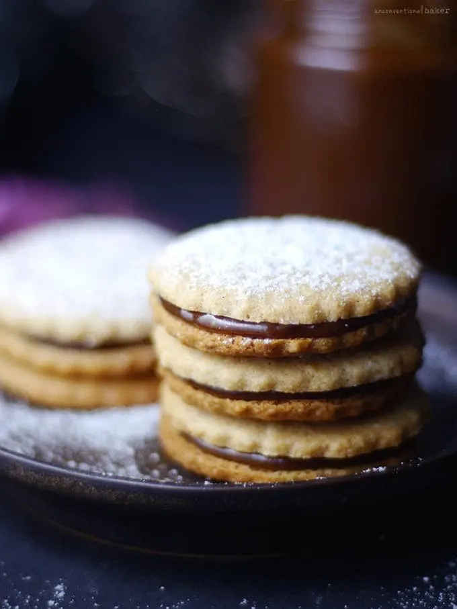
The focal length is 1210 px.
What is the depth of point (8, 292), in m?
0.341
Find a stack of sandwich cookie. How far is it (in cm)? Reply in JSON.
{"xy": [287, 349], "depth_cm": 26.1}
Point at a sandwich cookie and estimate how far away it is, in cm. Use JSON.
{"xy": [283, 287], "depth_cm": 26.5}
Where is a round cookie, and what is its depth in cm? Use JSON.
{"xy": [296, 369], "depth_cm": 26.5}
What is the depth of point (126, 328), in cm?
33.1
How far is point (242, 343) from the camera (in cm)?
26.3
